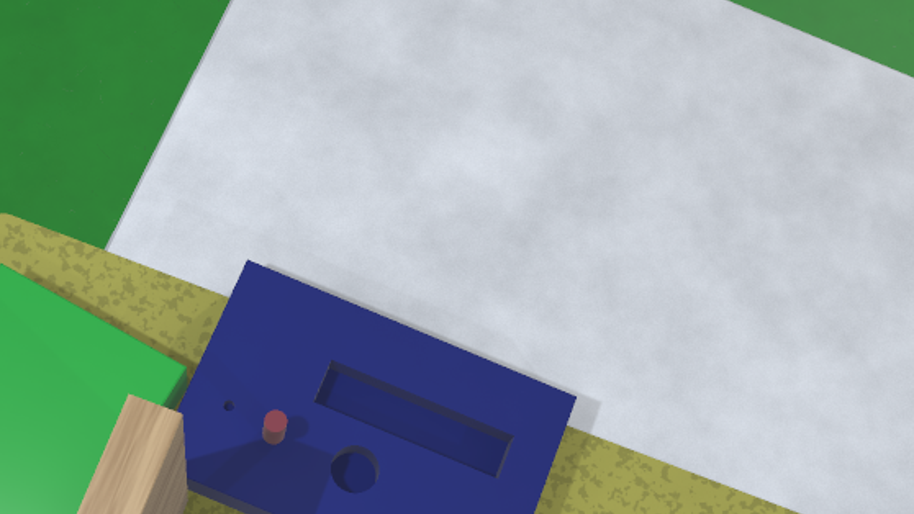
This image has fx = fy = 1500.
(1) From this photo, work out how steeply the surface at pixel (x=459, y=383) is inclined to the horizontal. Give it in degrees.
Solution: 0
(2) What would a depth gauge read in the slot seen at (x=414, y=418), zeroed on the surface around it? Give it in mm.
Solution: 15
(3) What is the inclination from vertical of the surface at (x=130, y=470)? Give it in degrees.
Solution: 90
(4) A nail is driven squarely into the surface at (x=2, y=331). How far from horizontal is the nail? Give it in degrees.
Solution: 90
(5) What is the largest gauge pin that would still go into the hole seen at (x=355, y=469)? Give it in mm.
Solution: 23
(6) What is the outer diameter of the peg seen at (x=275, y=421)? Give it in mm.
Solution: 10
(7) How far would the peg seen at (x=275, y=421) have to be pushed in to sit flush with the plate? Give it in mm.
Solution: 24
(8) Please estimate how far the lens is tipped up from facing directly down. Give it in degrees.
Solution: 22
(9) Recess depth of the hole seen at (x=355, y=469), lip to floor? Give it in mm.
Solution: 15
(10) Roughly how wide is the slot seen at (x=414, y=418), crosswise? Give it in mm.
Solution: 23
